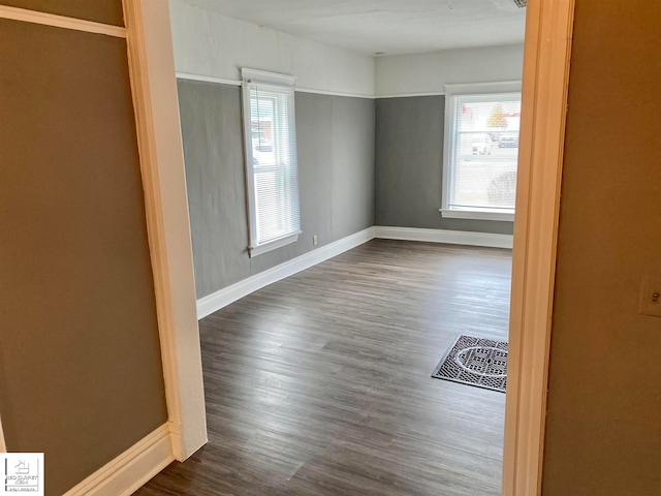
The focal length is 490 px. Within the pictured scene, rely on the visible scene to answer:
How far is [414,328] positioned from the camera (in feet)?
13.2

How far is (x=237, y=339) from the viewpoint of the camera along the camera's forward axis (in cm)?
388

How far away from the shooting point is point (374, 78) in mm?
7195

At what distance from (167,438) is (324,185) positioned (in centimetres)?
427

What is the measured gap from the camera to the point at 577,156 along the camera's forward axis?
141 cm

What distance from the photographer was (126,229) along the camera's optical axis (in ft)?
6.80

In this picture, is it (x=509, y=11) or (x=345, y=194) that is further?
(x=345, y=194)

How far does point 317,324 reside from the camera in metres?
4.13

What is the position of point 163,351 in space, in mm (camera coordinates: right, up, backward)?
(-779, -485, -2295)

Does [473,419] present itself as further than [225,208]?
No

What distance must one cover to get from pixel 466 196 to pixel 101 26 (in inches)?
229

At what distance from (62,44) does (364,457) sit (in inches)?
86.1

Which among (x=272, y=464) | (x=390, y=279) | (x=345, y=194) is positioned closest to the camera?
(x=272, y=464)

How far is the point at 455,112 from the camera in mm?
6797

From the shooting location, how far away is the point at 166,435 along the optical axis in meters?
2.37

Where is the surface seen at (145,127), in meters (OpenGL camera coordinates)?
(-0.77, 0.50, -2.05)

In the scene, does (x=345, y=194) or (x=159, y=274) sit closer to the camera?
(x=159, y=274)

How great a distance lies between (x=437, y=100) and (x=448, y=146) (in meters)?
0.65

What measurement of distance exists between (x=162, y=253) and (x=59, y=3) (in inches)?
40.0

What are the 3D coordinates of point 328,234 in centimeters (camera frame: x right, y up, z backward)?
(-2, 18, -644)

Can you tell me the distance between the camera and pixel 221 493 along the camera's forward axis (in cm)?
218

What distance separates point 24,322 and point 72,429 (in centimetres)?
50

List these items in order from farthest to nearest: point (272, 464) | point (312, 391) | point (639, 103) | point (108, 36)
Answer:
point (312, 391) > point (272, 464) > point (108, 36) > point (639, 103)
